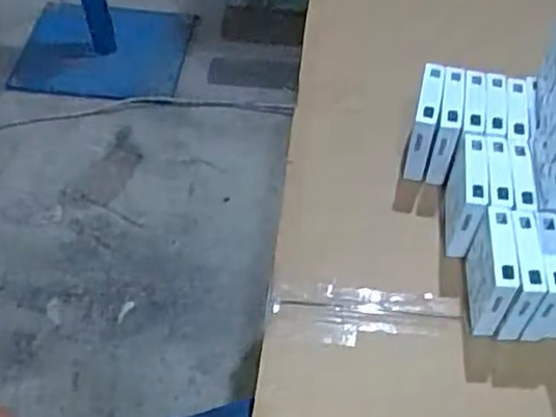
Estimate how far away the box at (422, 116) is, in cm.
71.8
